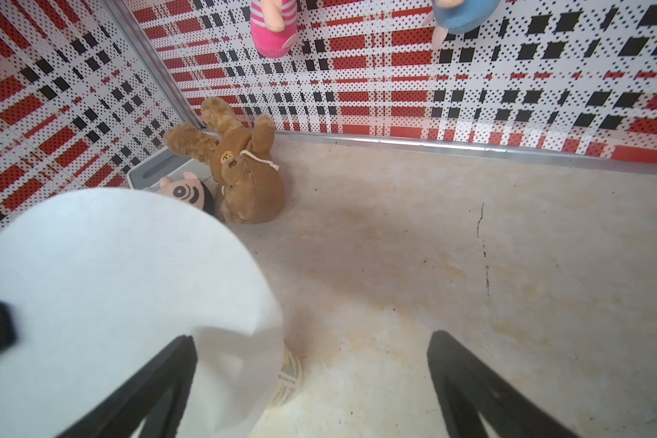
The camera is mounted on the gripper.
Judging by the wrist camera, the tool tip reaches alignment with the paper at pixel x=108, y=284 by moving up.
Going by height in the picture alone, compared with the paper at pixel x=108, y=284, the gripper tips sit lower.
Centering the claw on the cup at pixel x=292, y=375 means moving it 1 inch left and 7 inches down.
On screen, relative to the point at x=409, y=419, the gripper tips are higher.
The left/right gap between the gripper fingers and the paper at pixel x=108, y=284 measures 3 inches left.
